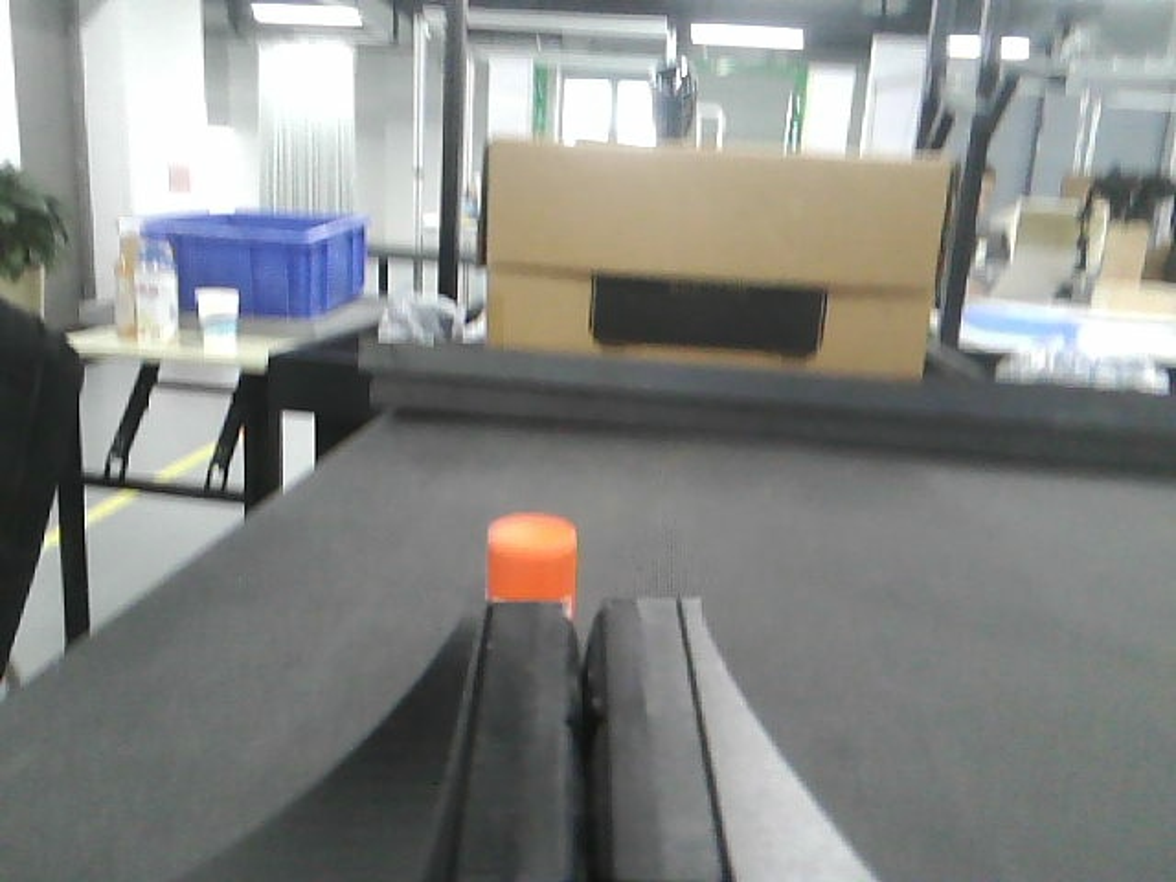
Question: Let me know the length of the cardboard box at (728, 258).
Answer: around 47 centimeters

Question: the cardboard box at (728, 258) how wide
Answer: around 21 centimeters

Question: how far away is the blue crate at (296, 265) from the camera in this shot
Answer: around 160 centimeters

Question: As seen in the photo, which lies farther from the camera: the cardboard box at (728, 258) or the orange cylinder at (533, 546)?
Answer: the cardboard box

